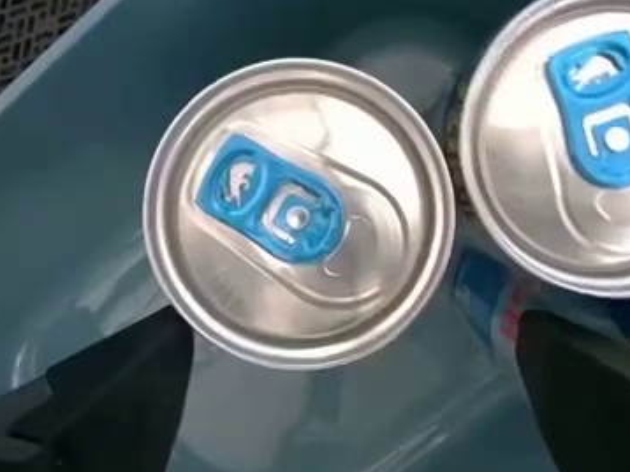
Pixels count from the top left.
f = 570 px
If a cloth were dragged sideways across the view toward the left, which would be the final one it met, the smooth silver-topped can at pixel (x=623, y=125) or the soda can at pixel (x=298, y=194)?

the soda can

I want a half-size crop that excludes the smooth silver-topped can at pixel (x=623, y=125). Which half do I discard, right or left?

right

